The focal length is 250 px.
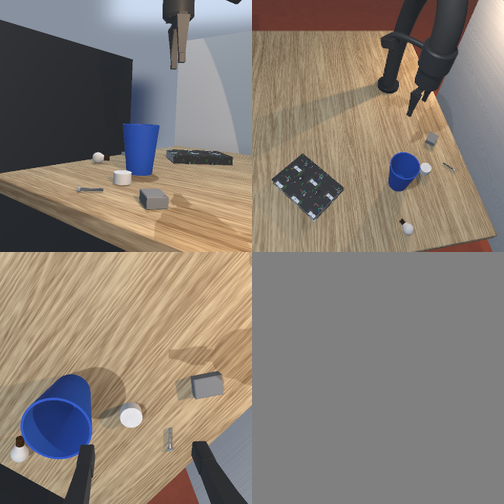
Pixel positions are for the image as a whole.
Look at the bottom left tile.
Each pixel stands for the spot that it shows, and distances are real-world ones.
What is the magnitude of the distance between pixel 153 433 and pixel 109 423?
0.259ft

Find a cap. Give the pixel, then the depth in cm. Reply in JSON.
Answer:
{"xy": [131, 414], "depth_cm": 39.9}

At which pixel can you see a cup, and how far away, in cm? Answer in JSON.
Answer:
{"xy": [59, 419], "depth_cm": 37.7}

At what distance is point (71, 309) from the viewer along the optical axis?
14.11 inches

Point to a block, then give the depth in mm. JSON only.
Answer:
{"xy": [207, 385], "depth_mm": 388}

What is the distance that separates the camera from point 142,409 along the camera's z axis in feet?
1.380

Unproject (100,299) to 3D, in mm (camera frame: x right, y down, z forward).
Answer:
(-37, -112, 355)

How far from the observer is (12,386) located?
39.7 centimetres

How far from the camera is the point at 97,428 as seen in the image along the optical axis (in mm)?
430

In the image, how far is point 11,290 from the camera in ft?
1.136

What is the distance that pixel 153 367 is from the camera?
1.295ft

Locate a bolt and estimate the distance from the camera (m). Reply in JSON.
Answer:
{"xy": [169, 447], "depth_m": 0.441}

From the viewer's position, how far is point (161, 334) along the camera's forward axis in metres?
0.377

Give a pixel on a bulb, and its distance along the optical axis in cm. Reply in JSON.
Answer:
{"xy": [19, 450], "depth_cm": 41.3}

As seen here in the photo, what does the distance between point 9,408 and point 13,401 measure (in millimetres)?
16

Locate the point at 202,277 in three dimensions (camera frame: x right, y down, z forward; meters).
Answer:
(0.106, -0.140, 0.350)

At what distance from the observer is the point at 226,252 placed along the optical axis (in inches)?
13.41
